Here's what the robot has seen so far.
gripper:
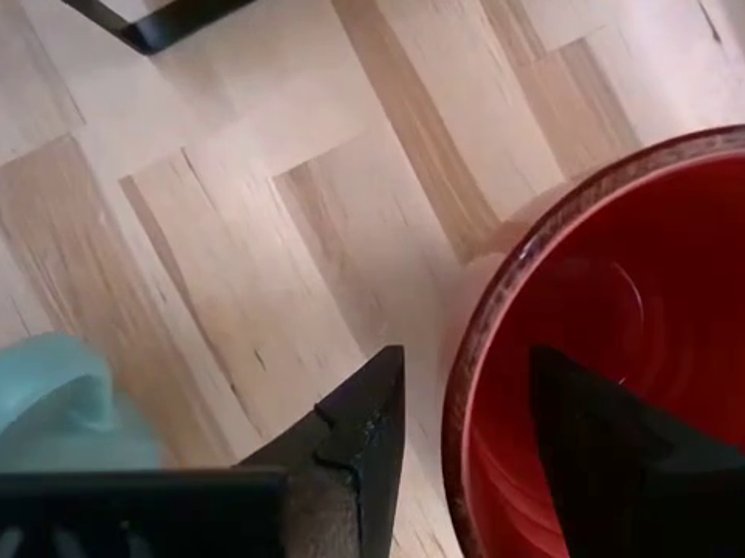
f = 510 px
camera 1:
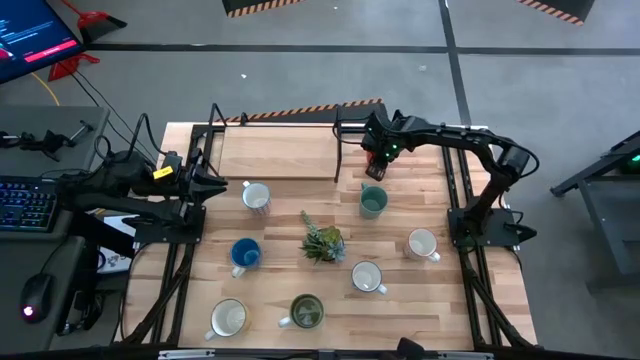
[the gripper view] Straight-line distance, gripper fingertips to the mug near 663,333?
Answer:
7.8 centimeters
